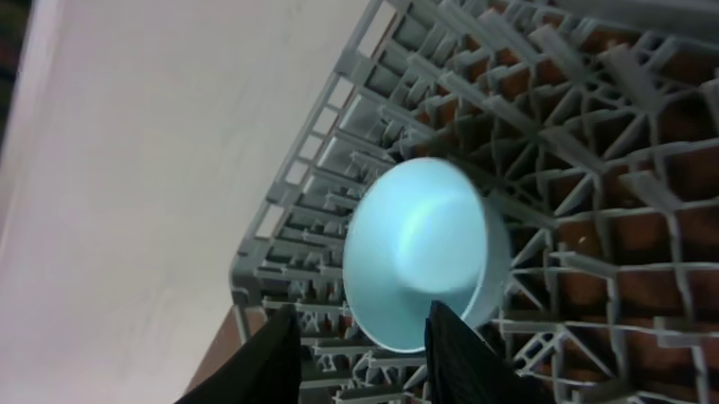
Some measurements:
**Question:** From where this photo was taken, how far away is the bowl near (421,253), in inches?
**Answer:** around 10.7 in

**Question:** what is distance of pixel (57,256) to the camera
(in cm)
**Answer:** around 52.4 cm

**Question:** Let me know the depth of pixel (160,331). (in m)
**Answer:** around 0.682 m

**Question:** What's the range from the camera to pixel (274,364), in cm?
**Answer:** around 6.9 cm

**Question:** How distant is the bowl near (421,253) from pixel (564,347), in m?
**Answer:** around 0.121 m

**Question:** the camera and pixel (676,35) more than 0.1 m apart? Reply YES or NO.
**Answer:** YES

